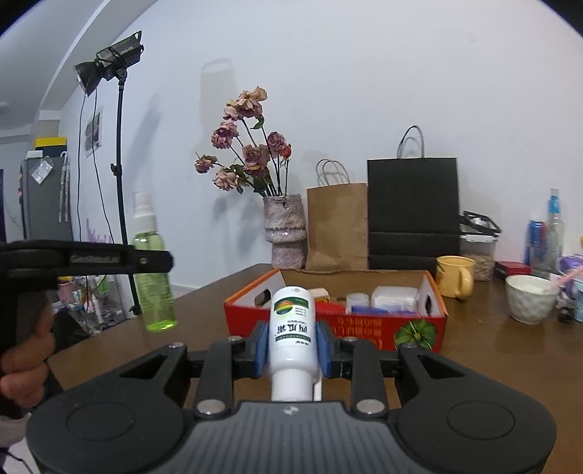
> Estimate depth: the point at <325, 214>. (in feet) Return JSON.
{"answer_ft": 2.7}
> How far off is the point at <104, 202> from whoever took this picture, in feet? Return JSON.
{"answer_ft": 5.2}
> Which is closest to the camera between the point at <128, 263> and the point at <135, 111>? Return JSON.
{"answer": "point at <128, 263>"}
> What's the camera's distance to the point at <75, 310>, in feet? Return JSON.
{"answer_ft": 5.5}
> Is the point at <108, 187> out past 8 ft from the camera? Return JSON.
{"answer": false}
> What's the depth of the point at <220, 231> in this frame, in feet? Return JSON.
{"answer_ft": 3.6}
